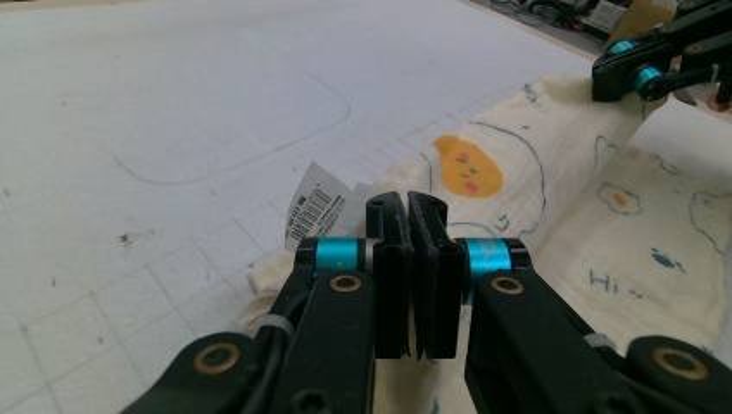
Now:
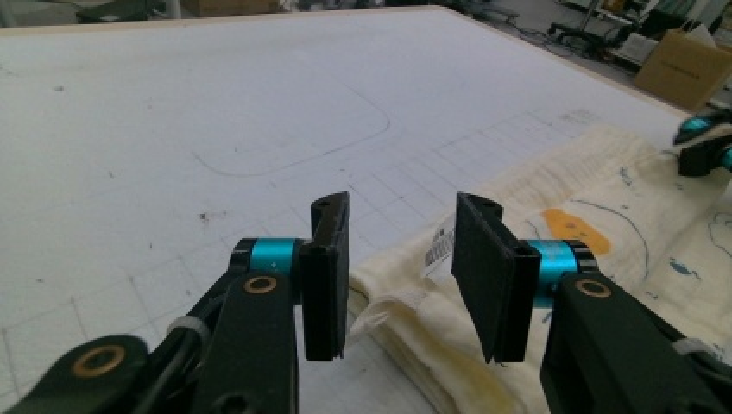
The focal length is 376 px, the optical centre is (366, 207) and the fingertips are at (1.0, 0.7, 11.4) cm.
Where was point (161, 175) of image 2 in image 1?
[73, 188]
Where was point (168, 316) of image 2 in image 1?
[72, 374]
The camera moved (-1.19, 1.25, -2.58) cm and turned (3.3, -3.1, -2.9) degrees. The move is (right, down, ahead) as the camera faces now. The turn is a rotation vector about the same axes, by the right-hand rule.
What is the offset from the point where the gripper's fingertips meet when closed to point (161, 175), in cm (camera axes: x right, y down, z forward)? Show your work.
Same point in image 1: (73, 188)
Lens distortion: small
Without the rotation = (73, 188) rotated by (-3.3, 3.1, 2.9) degrees = (106, 196)
Parallax in x = 106 − 161 = -55 px
Pixels from centre = 106 − 366 = -260 px
Depth = (focal length × move right − pixels from centre × move ahead) / parallax = (376 × (-1.19) − (-260) × (-2.58)) / (-55) = (-447.44 − 670.8) / (-55) = -1118.24 / (-55) = 20.3 cm
Right of the camera = (x − centre x) × depth / focal length = (161 − 366) × 20.3 / 376 = -11.1 cm
Down from the camera = (y − centre y) × depth / focal length = (175 − 207) × 20.3 / 376 = -1.7 cm
From the fingertips = (right, down, depth) − fingertips = (-11.1, -1.7, 20.3) − (1.0, 0.7, 11.4) = (-12.1, -2.4, 8.9) cm
Is that point where the fingertips would close? no
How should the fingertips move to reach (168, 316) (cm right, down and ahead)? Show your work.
Same point in image 1: (72, 374)
Lens distortion: small
Without the rotation = (72, 374) rotated by (-3.3, 3.1, 2.9) degrees = (88, 379)
Parallax in x = 88 − 168 = -80 px
Pixels from centre = 88 − 366 = -278 px
Depth = (focal length × move right − pixels from centre × move ahead) / parallax = (376 × (-1.19) − (-278) × (-2.58)) / (-80) = (-447.44 − 717.24) / (-80) = -1164.68 / (-80) = 14.6 cm
Right of the camera = (x − centre x) × depth / focal length = (168 − 366) × 14.6 / 376 = -7.7 cm
Down from the camera = (y − centre y) × depth / focal length = (316 − 207) × 14.6 / 376 = 4.2 cm
From the fingertips = (right, down, depth) − fingertips = (-7.7, 4.2, 14.6) − (1.0, 0.7, 11.4) = (-8.7, 3.5, 3.2) cm
Is that point where the fingertips would close? no
